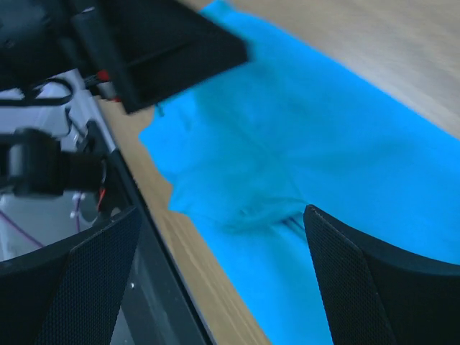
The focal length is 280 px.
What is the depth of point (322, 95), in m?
0.247
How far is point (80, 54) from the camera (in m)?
0.156
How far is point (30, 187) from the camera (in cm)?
34.5
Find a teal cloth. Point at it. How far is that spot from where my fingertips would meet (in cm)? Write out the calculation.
Where the fingertips would meet: at (220, 211), depth: about 14.9 cm
Teal cloth: at (286, 132), depth: about 26.6 cm
Forward = object depth - fingertip depth = 26.6 - 14.9 = 11.7 cm
Right of the fingertips: about 5.7 cm
Down from the fingertips: about -5.9 cm
Distance = sqrt(forward^2 + right^2 + down^2) = sqrt(11.7^2 + 5.7^2 + (-5.9)^2) = 14.3 cm
